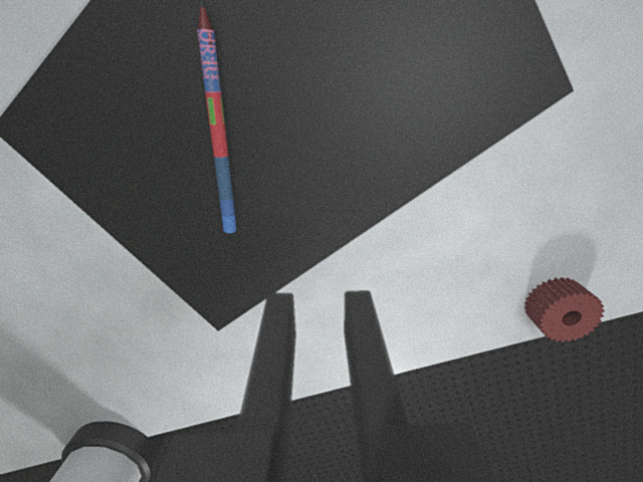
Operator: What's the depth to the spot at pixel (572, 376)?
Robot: Roughly 116.6 cm
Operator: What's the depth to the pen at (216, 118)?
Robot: Roughly 19.5 cm
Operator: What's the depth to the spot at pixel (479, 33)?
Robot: Roughly 18.0 cm
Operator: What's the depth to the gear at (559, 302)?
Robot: Roughly 22.8 cm
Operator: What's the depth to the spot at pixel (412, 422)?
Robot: Roughly 129.5 cm
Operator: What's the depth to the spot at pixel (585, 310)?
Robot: Roughly 23.0 cm
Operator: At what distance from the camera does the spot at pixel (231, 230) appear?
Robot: Roughly 22.6 cm
